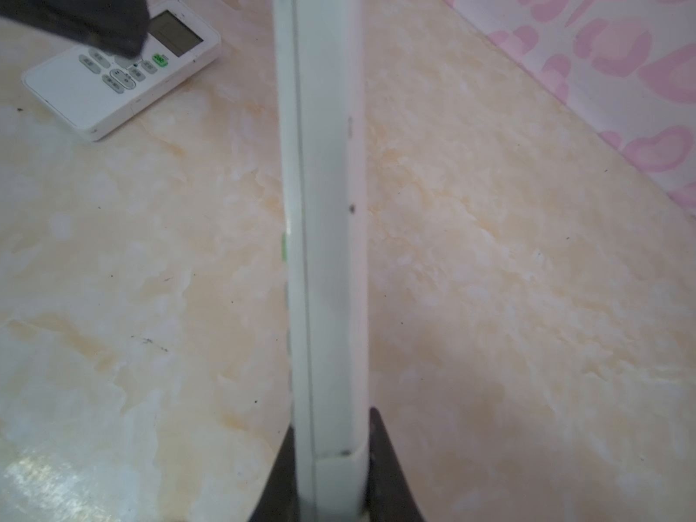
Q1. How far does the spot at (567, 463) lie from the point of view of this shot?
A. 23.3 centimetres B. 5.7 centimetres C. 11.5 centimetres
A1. A

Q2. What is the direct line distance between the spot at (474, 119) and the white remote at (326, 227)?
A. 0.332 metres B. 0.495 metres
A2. A

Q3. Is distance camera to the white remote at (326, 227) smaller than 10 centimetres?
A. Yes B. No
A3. A

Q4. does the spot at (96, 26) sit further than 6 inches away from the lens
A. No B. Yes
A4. A

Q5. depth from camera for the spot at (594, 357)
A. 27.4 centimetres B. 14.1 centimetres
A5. A

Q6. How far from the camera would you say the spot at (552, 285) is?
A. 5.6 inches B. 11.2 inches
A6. B

